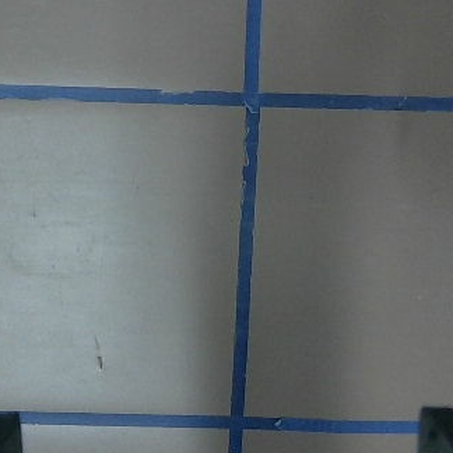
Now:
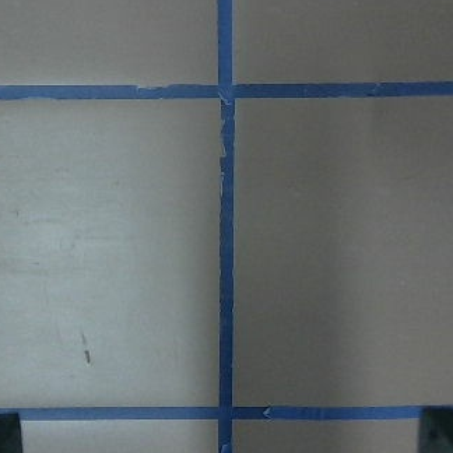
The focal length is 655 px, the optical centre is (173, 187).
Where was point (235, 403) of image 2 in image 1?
[247, 413]
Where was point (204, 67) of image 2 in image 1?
[231, 74]
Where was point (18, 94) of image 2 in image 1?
[41, 94]
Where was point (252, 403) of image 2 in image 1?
[264, 413]
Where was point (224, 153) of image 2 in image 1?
[247, 161]
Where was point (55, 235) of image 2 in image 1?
[72, 239]
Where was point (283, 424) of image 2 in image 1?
[293, 435]
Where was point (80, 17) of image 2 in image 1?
[107, 19]
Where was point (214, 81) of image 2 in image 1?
[240, 89]
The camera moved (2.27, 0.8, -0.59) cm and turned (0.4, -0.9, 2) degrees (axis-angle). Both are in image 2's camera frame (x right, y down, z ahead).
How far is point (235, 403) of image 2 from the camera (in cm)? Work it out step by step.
In image 1: (247, 413)
Lens distortion: small
With the camera's turn undone = (247, 413) rotated by (-0.4, 0.9, -2) degrees = (266, 416)
Shift in x = 266 − 235 = 31 px
Pixels from centre = 266 − 173 = 93 px
Depth = (focal length × move right − pixels from centre × move ahead) / shift = (655 × 2.27 − 93 × (-0.59)) / 31 = (1486.85 − (-54.87)) / 31 = 1541.72 / 31 = 49.7 cm
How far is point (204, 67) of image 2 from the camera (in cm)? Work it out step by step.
In image 1: (231, 74)
Lens distortion: small
With the camera's turn undone = (231, 74) rotated by (-0.4, 0.9, -2) degrees = (237, 76)
Shift in x = 237 − 204 = 33 px
Pixels from centre = 237 − 173 = 64 px
Depth = (focal length × move right − pixels from centre × move ahead) / shift = (655 × 2.27 − 64 × (-0.59)) / 33 = (1486.85 − (-37.76)) / 33 = 1524.61 / 33 = 46.2 cm
